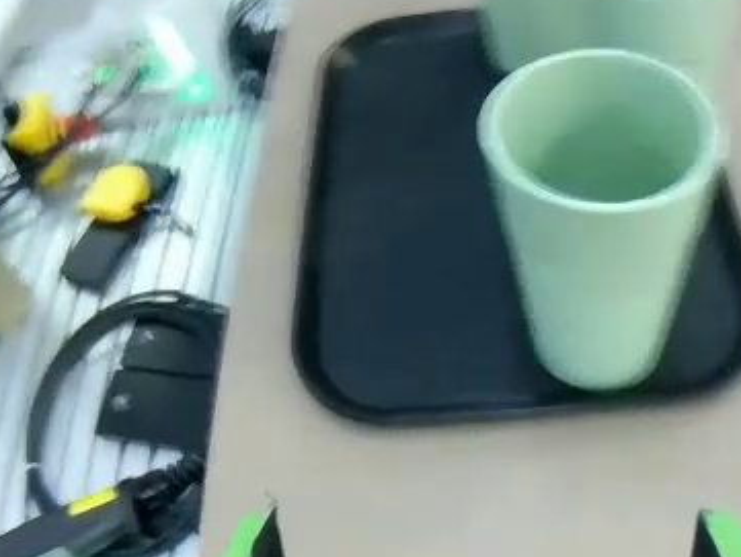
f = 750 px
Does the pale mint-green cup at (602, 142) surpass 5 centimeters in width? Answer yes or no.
Yes
